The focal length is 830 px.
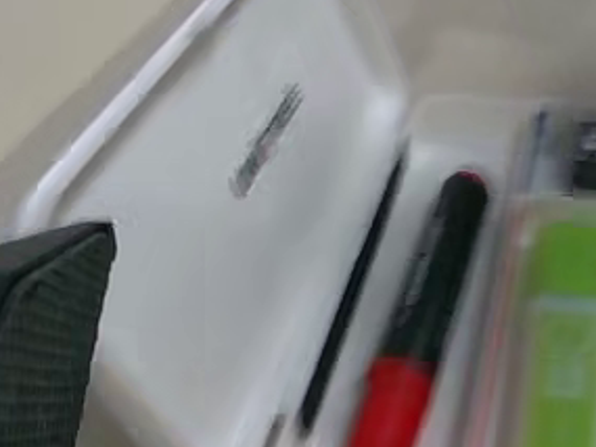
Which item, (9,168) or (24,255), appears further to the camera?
(9,168)

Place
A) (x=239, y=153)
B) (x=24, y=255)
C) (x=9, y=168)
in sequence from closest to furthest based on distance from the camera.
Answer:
1. (x=24, y=255)
2. (x=239, y=153)
3. (x=9, y=168)

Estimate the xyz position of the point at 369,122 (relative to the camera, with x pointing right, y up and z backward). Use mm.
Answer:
(28, 40, -323)

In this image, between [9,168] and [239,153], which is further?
[9,168]

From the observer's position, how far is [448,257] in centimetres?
26.2

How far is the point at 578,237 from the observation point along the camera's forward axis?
0.886 feet

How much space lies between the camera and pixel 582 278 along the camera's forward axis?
0.840ft

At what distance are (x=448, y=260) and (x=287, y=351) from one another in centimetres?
5.9

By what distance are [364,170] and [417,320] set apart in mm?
80

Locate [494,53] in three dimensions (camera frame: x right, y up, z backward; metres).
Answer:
(0.091, 0.079, -0.376)

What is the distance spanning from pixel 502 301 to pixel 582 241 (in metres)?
0.039

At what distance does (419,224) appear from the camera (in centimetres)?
29.0

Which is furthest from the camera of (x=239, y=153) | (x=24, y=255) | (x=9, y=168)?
(x=9, y=168)

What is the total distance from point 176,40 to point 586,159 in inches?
6.51

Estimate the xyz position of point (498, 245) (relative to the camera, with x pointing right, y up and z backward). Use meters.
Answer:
(0.067, -0.007, -0.275)

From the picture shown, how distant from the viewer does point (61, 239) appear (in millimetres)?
92

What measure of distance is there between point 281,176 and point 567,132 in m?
0.123

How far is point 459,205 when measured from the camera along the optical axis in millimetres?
278

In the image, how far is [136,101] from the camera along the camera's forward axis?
0.655 ft

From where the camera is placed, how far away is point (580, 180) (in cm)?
29.3

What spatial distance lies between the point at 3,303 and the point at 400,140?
26.2 centimetres

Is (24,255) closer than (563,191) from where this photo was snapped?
Yes

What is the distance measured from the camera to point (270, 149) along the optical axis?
0.262 meters
